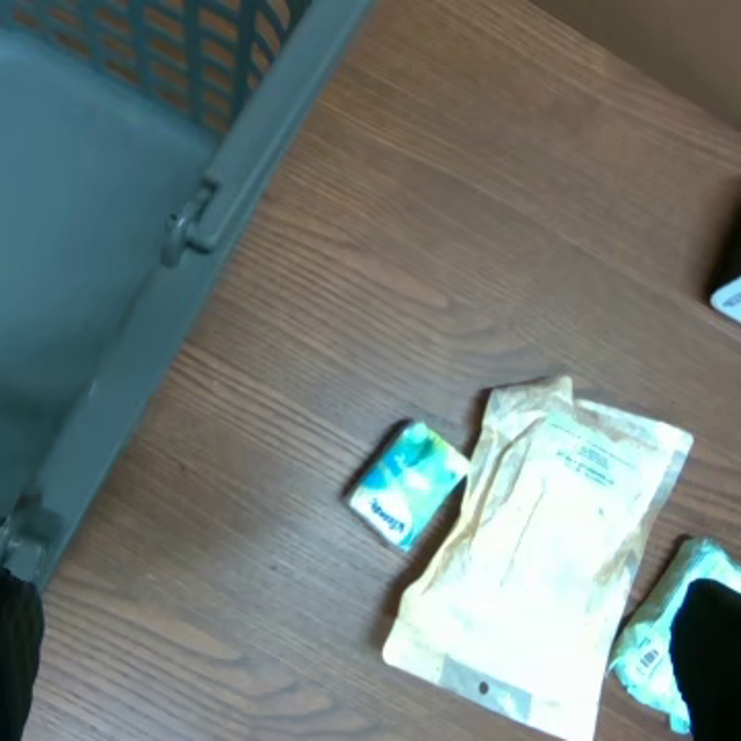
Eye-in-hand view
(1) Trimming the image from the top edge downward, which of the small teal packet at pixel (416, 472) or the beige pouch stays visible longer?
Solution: The beige pouch
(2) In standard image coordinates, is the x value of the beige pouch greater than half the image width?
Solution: Yes
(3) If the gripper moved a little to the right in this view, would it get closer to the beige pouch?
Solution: Yes
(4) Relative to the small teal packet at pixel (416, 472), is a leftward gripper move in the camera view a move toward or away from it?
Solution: Away from
